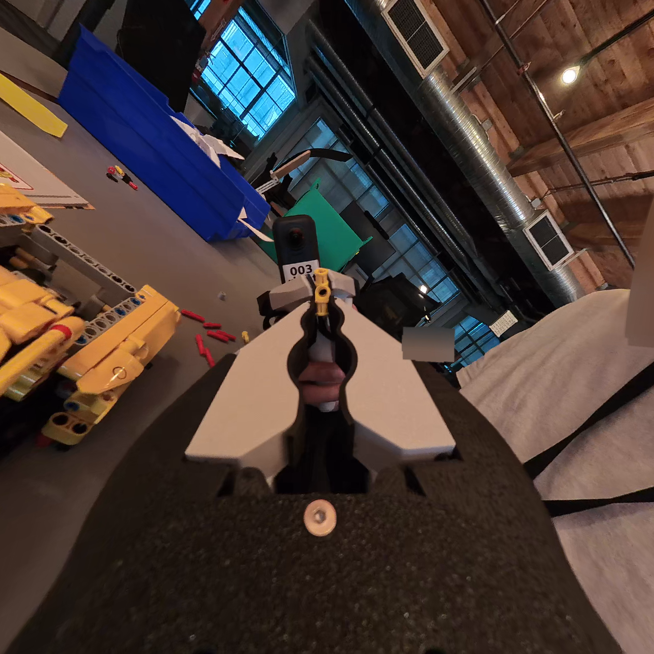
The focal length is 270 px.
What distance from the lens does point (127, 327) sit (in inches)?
5.54

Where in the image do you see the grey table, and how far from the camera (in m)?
(141,240), 0.303 m

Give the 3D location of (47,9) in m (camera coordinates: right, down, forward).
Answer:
(-3.034, -3.451, 2.978)

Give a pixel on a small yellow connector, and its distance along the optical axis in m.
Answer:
(321,295), 0.138 m

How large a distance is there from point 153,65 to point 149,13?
0.143 metres

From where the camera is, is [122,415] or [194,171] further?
[194,171]

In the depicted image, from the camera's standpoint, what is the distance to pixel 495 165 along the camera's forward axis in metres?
3.131

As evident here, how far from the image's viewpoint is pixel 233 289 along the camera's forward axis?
0.403 m

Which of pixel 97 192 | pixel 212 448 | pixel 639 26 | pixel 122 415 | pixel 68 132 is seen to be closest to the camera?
pixel 212 448

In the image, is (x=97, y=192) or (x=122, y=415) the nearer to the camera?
(x=122, y=415)

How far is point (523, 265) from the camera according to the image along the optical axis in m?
4.904

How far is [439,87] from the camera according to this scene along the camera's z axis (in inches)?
113.07

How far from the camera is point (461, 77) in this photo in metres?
3.067

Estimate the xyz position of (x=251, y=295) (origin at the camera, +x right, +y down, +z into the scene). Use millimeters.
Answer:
(-122, -50, 440)

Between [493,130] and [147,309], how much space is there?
15.631ft

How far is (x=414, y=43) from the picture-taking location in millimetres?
2667

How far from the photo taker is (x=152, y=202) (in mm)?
397

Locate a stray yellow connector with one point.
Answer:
(245,335)

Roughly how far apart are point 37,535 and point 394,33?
12.876 feet

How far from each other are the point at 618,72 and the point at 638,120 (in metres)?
0.515
